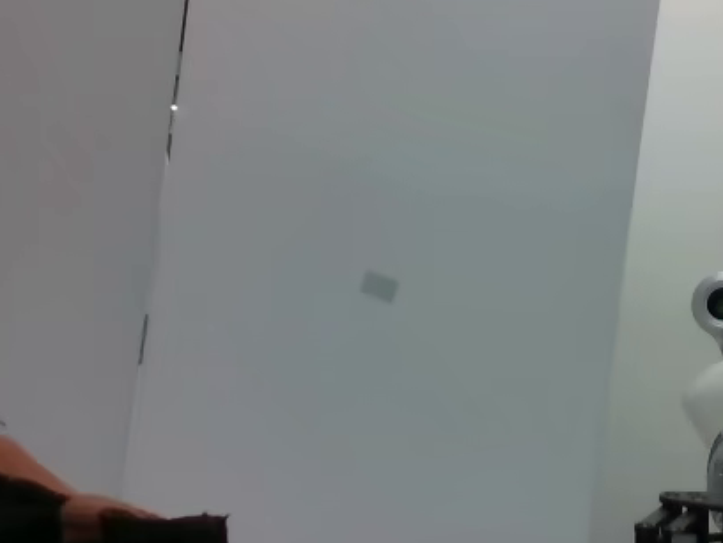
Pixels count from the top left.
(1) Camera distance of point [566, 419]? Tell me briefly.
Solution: Point [566, 419] appears at a camera distance of 35.1 in.
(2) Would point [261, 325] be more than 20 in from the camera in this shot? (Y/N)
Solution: Y
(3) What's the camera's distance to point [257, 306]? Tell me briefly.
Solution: From the viewpoint of this photo, point [257, 306] is 36.9 in away.
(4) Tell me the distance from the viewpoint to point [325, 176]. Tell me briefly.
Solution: The z-distance from the camera to point [325, 176] is 36.7 in.
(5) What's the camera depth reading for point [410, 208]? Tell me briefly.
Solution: Relative to the camera, point [410, 208] sits at a depth of 36.2 in.
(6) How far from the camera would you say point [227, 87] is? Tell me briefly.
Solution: Point [227, 87] sits 37.2 in from the camera.
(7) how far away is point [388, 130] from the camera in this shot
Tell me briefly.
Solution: From where the picture was taken, point [388, 130] is about 36.4 in away.
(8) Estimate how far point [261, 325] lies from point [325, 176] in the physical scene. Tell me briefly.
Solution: Measured point to point, point [325, 176] and point [261, 325] are 5.5 in apart.
